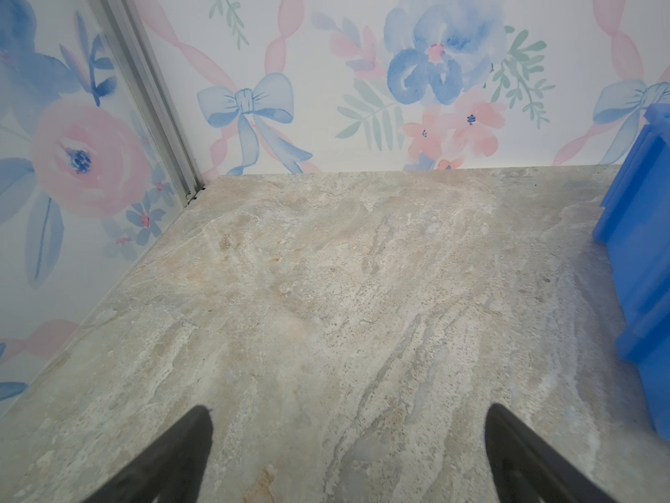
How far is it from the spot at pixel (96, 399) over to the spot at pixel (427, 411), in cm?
22.9 cm
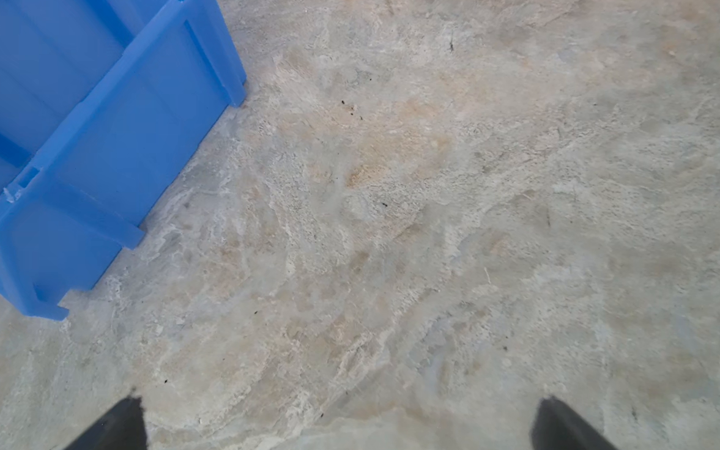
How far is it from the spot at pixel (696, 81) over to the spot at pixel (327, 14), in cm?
31.2 cm
